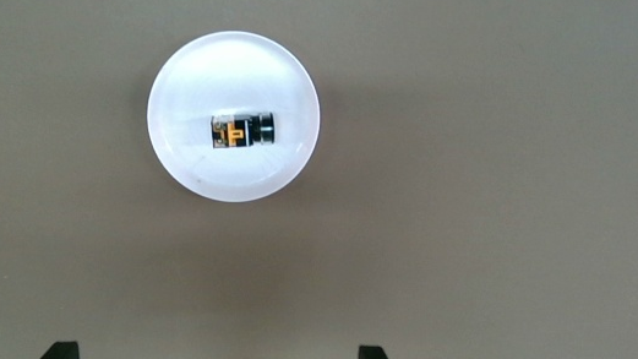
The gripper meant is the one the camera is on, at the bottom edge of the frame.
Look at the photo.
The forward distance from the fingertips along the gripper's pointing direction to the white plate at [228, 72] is 36 centimetres.
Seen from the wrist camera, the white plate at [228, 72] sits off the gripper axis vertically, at 14 centimetres up.
